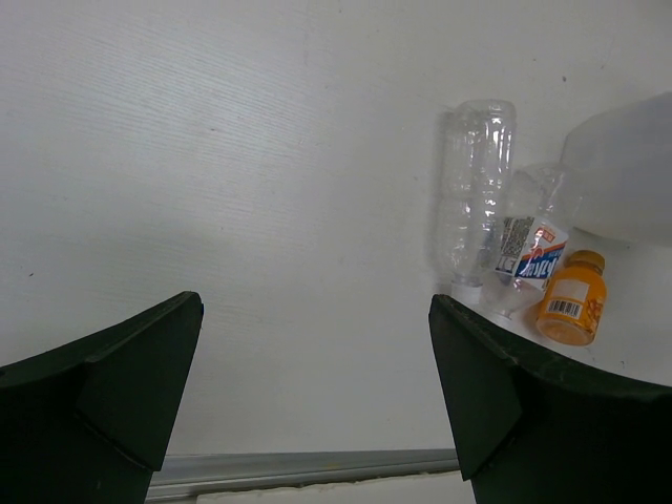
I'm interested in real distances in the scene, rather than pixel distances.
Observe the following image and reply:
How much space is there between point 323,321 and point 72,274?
0.23 m

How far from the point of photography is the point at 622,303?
1.986 feet

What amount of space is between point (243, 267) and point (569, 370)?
324 millimetres

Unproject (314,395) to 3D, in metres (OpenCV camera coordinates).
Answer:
(-0.014, 0.143, 0.422)

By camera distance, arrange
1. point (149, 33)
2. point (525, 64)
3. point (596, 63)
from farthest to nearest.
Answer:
point (596, 63), point (525, 64), point (149, 33)

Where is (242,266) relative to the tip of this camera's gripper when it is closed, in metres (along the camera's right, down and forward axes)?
(-0.073, -0.007, 0.229)

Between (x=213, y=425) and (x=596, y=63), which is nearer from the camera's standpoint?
(x=213, y=425)

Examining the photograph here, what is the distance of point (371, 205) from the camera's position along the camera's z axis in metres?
0.42

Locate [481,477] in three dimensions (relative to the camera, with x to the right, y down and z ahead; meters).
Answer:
(0.037, 0.054, 0.100)

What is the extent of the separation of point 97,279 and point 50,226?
0.174 feet

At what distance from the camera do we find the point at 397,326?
1.484ft

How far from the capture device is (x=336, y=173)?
0.40 m

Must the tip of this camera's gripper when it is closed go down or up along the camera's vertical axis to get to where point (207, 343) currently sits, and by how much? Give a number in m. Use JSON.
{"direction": "down", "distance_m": 0.063}

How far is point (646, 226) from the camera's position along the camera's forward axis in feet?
1.46

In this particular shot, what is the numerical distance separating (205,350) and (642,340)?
0.66 metres

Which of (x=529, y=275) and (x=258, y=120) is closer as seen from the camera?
(x=258, y=120)

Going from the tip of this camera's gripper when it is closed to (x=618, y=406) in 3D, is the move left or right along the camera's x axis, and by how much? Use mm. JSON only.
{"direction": "right", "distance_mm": 42}

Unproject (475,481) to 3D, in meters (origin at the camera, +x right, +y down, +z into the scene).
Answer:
(0.037, 0.057, 0.104)

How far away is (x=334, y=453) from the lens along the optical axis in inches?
17.32

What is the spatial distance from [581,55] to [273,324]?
1.670 feet

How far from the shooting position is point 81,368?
0.269 ft

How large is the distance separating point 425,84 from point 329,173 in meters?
0.15

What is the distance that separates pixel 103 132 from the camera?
12.72 inches

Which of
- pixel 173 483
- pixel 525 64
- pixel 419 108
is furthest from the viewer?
pixel 525 64

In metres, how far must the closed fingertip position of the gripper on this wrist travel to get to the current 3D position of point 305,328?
0.27

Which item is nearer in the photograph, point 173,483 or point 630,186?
point 173,483

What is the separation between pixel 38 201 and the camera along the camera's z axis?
12.25 inches
